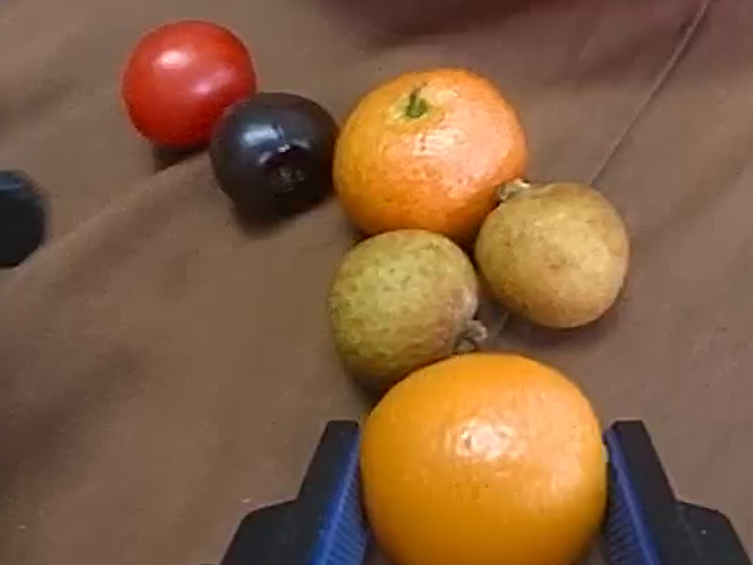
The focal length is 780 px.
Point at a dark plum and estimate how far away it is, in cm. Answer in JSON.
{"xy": [275, 153], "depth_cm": 15.8}
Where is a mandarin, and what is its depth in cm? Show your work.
Position in the image: (429, 153)
Endpoints: (335, 147), (528, 162)
Apparent size = sqrt((528 - 335)^2 + (162 - 147)^2) = 194 px
Physical size ≈ 3.8 cm
Distance from the camera = focal length * physical size / apparent size = 780 * 3.8 / 194 = 15.3 cm
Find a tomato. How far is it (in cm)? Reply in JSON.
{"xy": [185, 81], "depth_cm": 16.7}
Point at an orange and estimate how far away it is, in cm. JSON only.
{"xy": [482, 469], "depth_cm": 10.2}
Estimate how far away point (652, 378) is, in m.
0.140
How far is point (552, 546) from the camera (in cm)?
10.3
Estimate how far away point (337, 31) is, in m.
0.208
